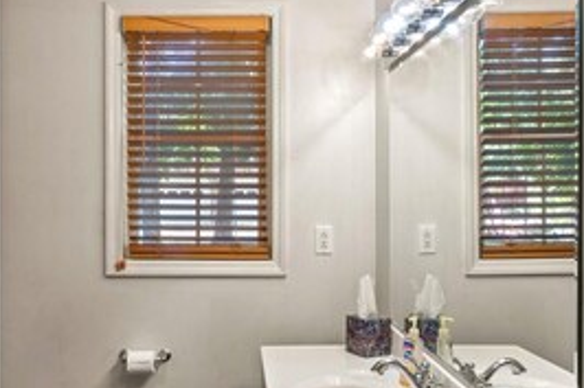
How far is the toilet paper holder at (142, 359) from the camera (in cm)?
253.3
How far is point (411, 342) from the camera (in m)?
1.98
